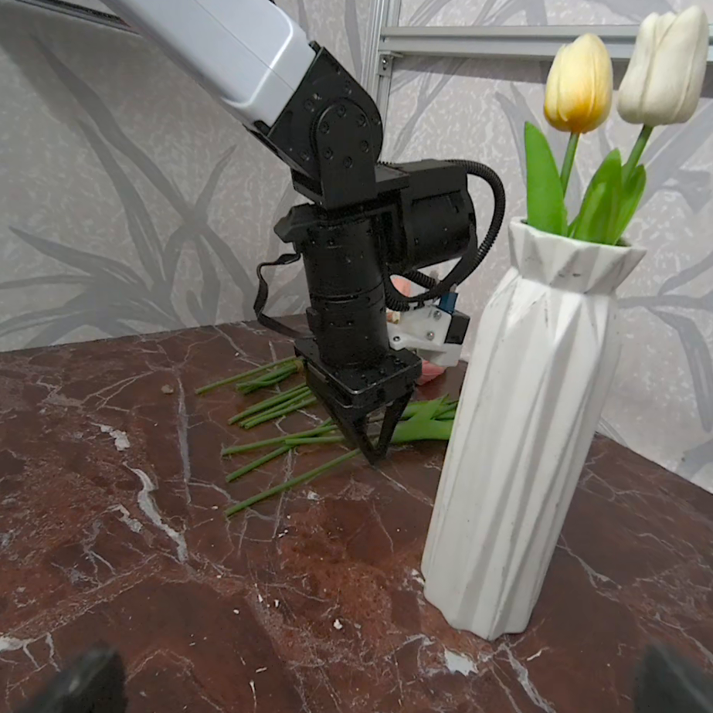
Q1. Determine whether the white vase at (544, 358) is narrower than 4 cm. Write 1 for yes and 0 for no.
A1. 0

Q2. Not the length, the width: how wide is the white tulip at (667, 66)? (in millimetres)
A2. 30 mm

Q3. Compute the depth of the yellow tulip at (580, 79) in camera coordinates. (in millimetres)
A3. 272 mm

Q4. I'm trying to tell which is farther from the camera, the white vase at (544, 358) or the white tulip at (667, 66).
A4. the white vase

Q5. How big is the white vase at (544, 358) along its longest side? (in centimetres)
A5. 23.8 cm

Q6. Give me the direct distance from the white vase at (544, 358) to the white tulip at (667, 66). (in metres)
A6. 0.133 m

